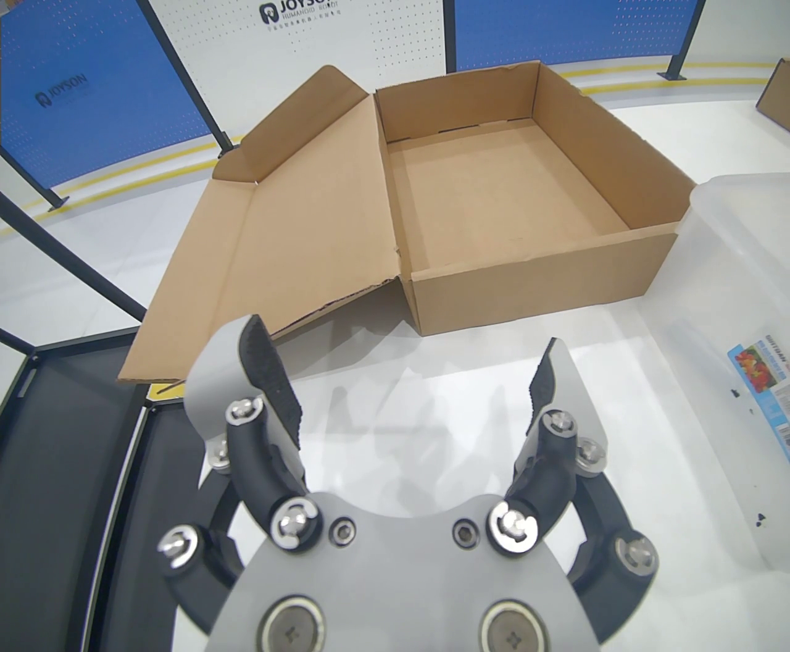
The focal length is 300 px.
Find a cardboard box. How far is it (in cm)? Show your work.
Location: (506, 197)
Opposite edges: (183, 235), (655, 151)
Apparent size = √((655 - 183)² + (235 - 151)²) = 479 px
Actual size ≈ 47.0 cm
Depth = focal length × actual size / apparent size = 300 × 47.0 / 479 = 29.4 cm
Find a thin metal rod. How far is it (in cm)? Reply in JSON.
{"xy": [75, 268], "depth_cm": 38.2}
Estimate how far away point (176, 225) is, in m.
1.14
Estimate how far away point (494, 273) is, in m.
0.18
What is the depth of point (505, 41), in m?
1.27
